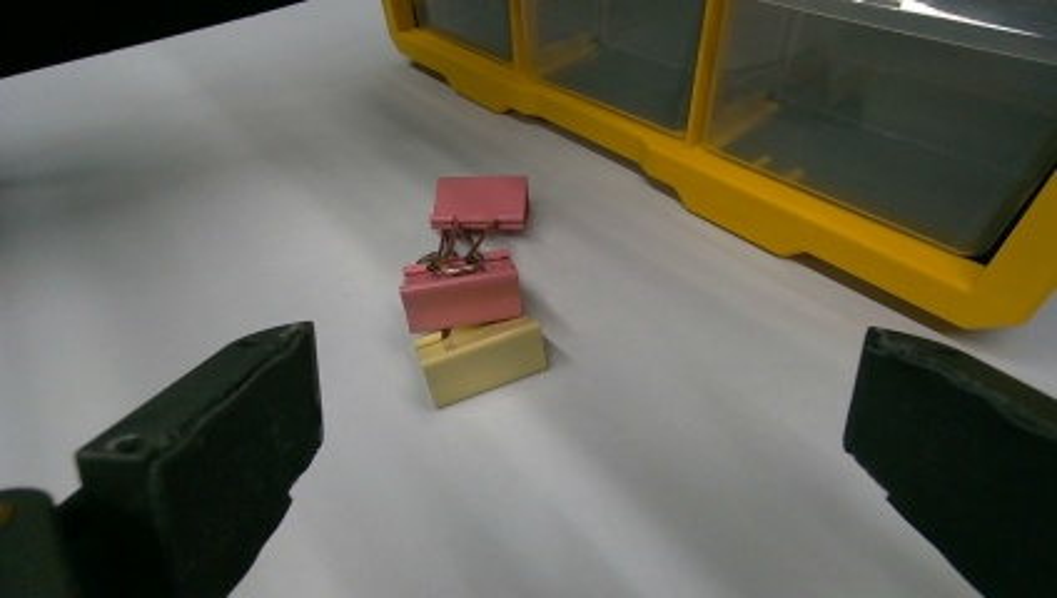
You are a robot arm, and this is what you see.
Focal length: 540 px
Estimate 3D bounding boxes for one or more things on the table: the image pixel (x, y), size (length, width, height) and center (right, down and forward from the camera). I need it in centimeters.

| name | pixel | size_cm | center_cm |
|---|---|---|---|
| yellow binder clip | [462, 362] | [4.1, 2.2, 2.0] | [-1.6, 1.9, 18.8] |
| pink binder clip | [440, 292] | [4.1, 2.4, 2.9] | [-2.3, 0.0, 20.2] |

